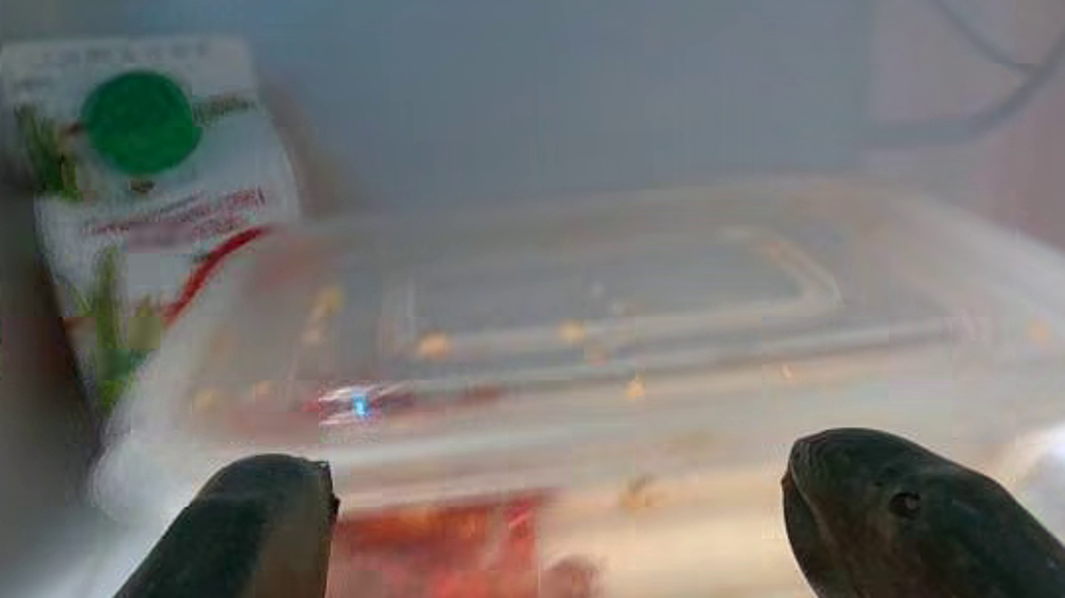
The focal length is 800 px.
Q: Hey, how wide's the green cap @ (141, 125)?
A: 2.7 cm wide.
